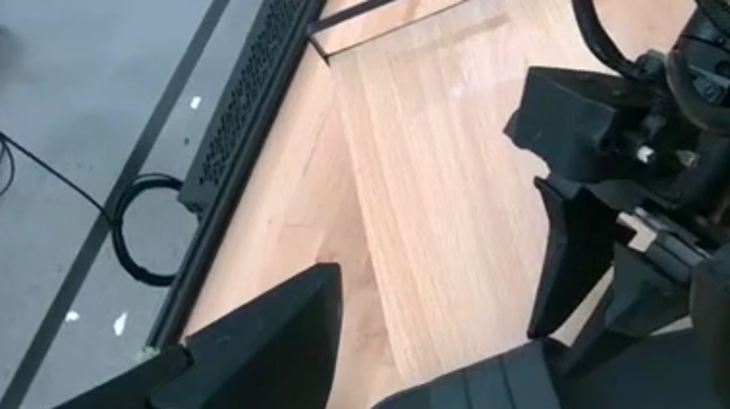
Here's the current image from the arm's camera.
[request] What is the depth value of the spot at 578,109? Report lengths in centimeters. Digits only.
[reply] 21.7
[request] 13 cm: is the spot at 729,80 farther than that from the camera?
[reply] yes
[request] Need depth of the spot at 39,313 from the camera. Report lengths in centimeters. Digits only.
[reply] 189.2
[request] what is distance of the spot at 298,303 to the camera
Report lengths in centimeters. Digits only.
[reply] 8.9
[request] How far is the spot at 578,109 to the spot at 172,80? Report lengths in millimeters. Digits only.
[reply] 2107
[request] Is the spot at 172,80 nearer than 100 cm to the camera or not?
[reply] no
